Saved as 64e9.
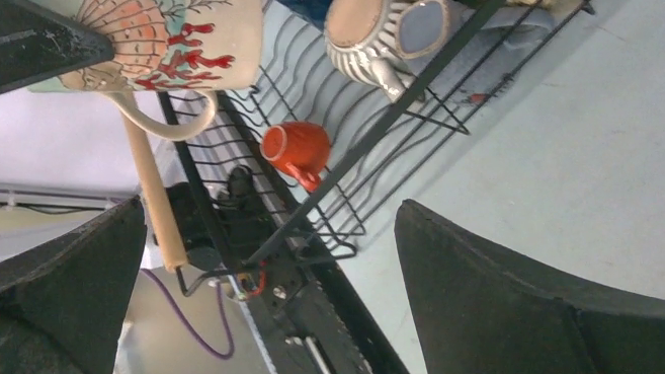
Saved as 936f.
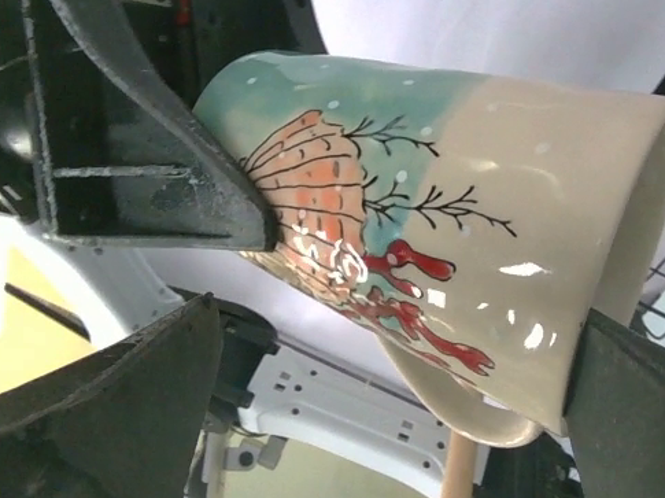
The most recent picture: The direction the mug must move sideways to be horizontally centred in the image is left.
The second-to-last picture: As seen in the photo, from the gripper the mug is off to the left.
